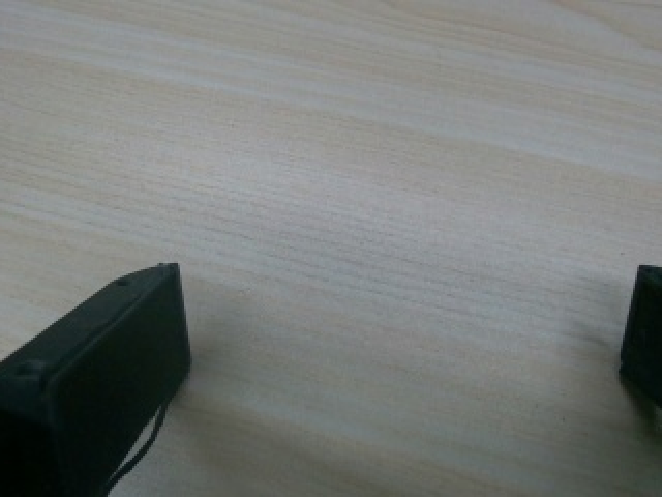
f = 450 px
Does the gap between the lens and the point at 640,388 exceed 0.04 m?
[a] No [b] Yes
[b]
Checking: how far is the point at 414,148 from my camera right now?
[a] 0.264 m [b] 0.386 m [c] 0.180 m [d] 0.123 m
[d]
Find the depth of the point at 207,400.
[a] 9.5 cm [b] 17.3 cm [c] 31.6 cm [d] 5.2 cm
[a]
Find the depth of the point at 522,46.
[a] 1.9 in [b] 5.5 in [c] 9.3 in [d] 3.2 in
[b]
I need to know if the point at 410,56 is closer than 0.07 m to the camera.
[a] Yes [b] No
[b]
